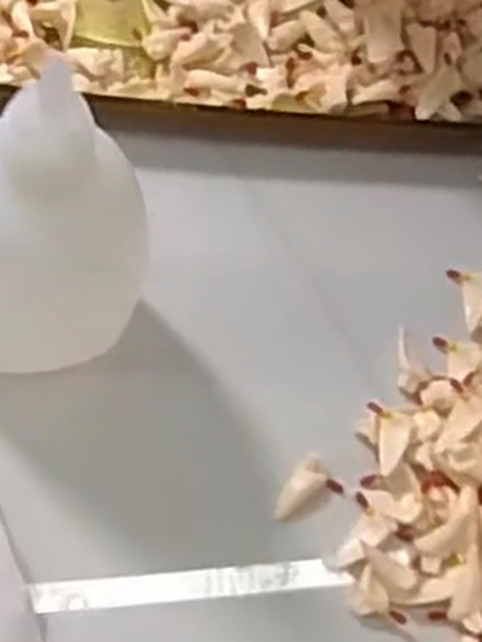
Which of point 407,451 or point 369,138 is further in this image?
point 369,138

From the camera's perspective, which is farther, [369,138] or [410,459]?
[369,138]

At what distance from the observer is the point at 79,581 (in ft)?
0.738

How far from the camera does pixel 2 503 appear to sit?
227 millimetres

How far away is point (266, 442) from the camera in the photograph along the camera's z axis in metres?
0.243

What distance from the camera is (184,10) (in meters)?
0.275

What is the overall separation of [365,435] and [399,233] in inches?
2.10

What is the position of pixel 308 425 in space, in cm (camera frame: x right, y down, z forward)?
(1.4, 2.2, 24.8)

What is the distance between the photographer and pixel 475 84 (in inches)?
10.92

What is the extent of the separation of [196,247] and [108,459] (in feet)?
0.174

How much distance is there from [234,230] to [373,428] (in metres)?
0.055

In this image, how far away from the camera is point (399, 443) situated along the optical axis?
0.244 meters

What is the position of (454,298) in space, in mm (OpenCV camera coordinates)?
(50, -6, 267)

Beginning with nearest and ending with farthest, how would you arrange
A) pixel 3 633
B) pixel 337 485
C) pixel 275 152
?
pixel 3 633
pixel 337 485
pixel 275 152

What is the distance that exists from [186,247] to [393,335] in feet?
0.171

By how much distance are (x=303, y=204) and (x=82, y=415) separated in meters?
0.075

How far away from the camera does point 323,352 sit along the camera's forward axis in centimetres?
25.6

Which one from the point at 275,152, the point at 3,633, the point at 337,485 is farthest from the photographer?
the point at 275,152

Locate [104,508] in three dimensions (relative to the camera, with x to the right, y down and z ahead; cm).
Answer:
(-2.9, 3.9, 23.3)

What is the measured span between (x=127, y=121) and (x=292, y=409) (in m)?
0.077

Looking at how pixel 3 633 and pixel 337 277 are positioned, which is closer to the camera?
pixel 3 633

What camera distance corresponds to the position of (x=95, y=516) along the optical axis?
0.760 feet

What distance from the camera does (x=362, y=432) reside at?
0.809 ft
